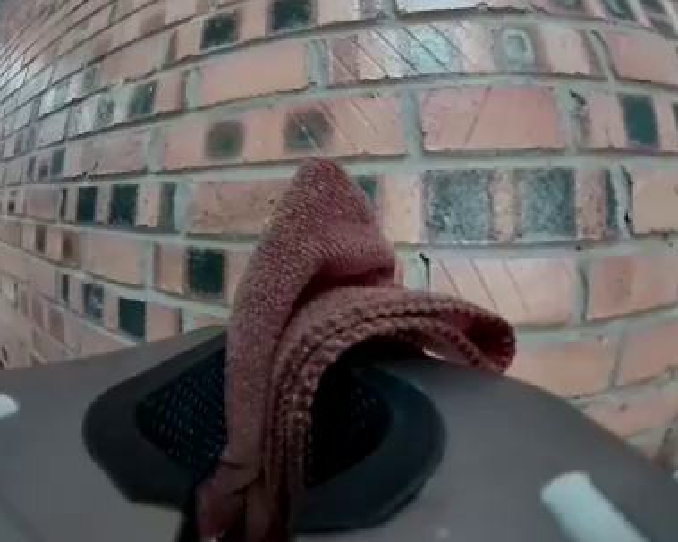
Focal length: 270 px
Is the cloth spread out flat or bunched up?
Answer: The cloth is bunched up, with a raised peak and a folded edge.
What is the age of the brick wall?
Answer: The photo cannot show its age.
How far would I have to move to get from the cloth located at (306, 331) to the spot at (296, 24) in a straight line? Reply in plain English.
Answer: Roughly 0.247 metres.
Please tell me the depth of the spot at (365, 34) as seen from the camera. Reply in plain English.
Answer: The camera is 0.165 metres from the spot at (365, 34).
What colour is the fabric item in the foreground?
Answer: The fabric item is a reddish-brown colour.
